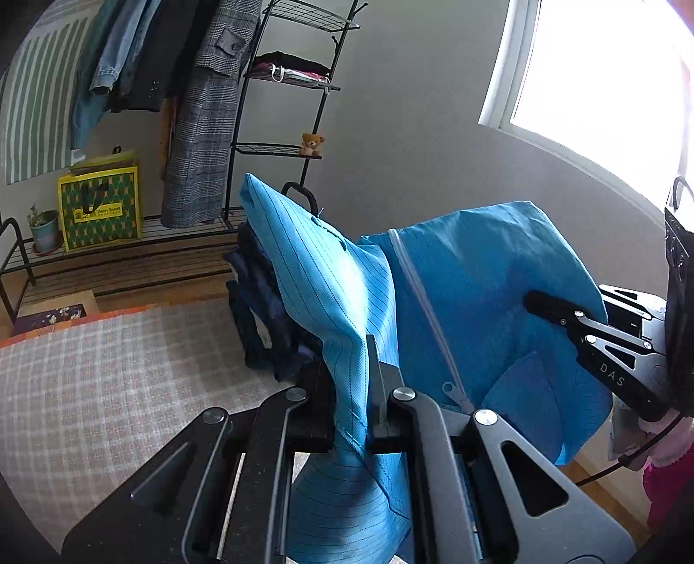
Find the depth of pixel (493, 173). Use a full sentence.
Answer: Pixel (493, 173) is at a depth of 0.824 meters.
Report the depth value at pixel (339, 142). Use a full sentence.
Answer: From the lens, pixel (339, 142) is about 1.398 meters away.
How far from the camera would you say pixel (355, 335) is? Use a full sentence.
Answer: The distance between the lens and pixel (355, 335) is 0.086 meters.
Tell me: pixel (150, 204) or pixel (207, 123), which is nearer the camera? Use a full sentence.
Answer: Of pixel (150, 204) and pixel (207, 123), the shallower in depth is pixel (207, 123).
